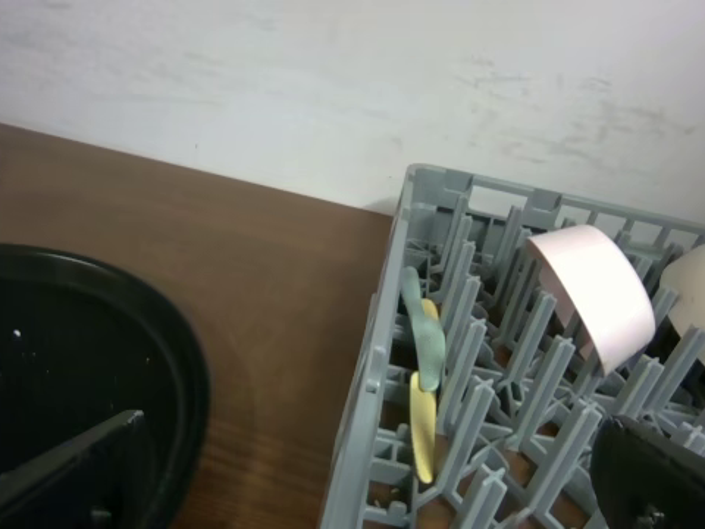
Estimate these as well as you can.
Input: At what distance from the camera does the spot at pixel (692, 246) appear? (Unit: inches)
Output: 19.9 inches
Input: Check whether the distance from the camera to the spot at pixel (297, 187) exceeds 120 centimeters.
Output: No
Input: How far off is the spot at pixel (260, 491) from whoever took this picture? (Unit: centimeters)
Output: 27.0 centimeters
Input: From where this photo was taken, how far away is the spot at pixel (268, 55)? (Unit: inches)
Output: 22.8 inches
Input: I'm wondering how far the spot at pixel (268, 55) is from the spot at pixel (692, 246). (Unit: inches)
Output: 21.1 inches
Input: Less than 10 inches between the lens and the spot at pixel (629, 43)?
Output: No
